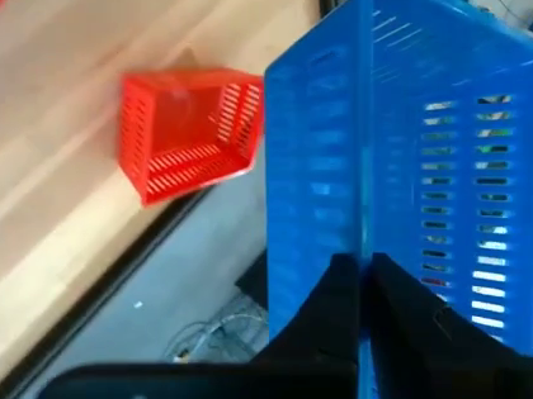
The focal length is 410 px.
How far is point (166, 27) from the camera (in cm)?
34.8
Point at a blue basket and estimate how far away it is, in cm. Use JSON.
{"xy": [406, 88], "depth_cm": 18.7}
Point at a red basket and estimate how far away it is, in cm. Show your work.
Location: (192, 110)
Edge pixels: (188, 71), (194, 189)
Size in the image = sqrt((194 - 188)**2 + (189 - 71)**2) = 118 px
True size ~ 11.3 cm
Distance = focal length * true size / size in the image = 410 * 11.3 / 118 = 39.3 cm
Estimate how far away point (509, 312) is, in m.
0.174
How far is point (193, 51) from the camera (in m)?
0.387
